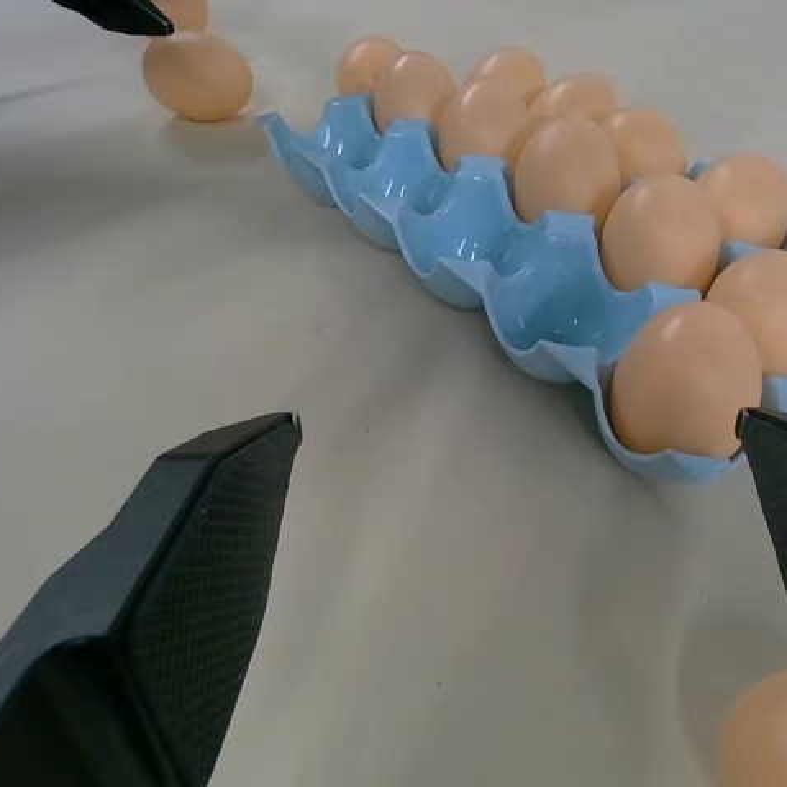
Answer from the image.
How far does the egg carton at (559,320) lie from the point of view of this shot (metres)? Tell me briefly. The egg carton at (559,320) sits 0.224 m from the camera.
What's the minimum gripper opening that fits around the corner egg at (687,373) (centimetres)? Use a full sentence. Side to side, the width of the corner egg at (687,373) is about 3.9 cm.
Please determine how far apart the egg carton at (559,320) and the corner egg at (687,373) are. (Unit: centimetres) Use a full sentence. The distance separating the egg carton at (559,320) and the corner egg at (687,373) is roughly 6.5 cm.
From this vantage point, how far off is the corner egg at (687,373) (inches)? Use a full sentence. The corner egg at (687,373) lies at roughly 6.6 in from the camera.
